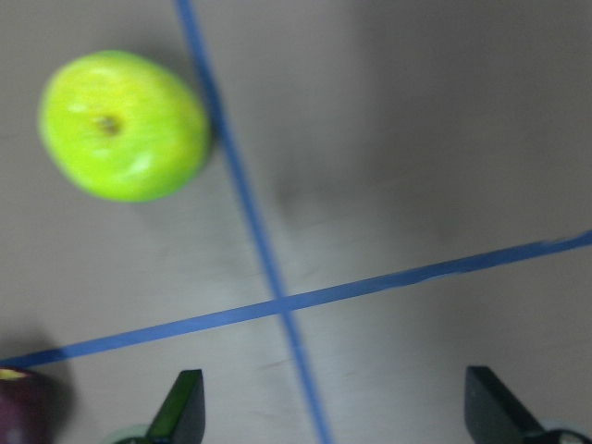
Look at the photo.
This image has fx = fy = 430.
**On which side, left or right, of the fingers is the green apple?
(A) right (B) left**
(B) left

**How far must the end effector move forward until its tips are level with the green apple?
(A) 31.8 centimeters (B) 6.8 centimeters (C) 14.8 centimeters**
(B) 6.8 centimeters

